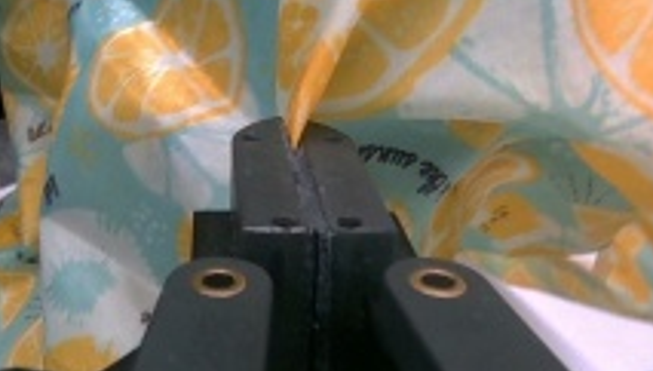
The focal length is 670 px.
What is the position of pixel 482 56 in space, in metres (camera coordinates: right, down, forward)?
(0.027, -0.023, 0.121)

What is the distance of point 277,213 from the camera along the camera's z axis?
84mm

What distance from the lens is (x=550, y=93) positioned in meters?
0.123

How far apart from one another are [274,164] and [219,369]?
1.74 inches

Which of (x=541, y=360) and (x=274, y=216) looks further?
(x=274, y=216)

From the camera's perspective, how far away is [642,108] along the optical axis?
4.92 inches

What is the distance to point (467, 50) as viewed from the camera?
0.120m

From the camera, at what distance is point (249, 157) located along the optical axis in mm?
100

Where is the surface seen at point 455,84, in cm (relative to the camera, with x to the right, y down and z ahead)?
(2.2, -1.8, 12.2)

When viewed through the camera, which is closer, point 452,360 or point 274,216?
point 452,360

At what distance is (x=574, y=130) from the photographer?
126 millimetres

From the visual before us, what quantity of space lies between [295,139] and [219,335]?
2.18 inches

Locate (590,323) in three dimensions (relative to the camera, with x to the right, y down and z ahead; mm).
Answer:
(122, 64, 340)

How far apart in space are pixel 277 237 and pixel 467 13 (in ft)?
0.195

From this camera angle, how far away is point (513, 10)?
119mm

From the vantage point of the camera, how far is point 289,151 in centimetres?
10.7

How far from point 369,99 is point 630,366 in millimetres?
256

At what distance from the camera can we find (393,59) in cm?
11.9

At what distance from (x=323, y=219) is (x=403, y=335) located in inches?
0.84
